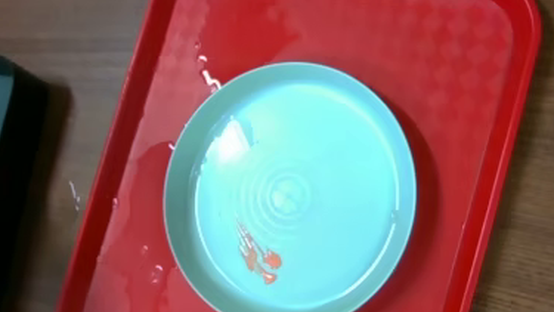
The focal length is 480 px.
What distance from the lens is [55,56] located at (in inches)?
18.30

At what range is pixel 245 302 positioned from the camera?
33.9cm

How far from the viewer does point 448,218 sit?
299mm

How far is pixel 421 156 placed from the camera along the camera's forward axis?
31.3 centimetres

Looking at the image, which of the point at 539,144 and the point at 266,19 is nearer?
the point at 539,144

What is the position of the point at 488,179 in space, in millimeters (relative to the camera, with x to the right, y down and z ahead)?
(131, 15, 287)

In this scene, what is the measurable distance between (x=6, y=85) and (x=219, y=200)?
25.9 cm

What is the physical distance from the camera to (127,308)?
1.258 ft

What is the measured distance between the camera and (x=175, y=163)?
36.9 cm

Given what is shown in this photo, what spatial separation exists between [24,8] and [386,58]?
366 millimetres

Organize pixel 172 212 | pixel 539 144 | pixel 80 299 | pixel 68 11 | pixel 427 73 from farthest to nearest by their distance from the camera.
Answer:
pixel 68 11 > pixel 80 299 > pixel 172 212 > pixel 427 73 > pixel 539 144

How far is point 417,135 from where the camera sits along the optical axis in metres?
0.32

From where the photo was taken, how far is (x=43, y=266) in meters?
0.43

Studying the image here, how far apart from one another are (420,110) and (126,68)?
25.5 centimetres

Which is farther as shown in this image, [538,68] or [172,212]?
[172,212]

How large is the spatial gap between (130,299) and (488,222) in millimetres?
274

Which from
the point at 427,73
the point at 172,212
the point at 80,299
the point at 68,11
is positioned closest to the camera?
the point at 427,73

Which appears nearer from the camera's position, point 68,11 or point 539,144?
point 539,144

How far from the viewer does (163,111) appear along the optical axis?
402 millimetres

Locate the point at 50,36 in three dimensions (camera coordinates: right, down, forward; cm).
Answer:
(-21.0, -11.1, 47.2)

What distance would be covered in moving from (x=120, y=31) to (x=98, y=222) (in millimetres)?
168

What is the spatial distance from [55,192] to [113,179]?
0.228 ft

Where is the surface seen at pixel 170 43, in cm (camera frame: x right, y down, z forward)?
(-8.7, -9.3, 41.1)
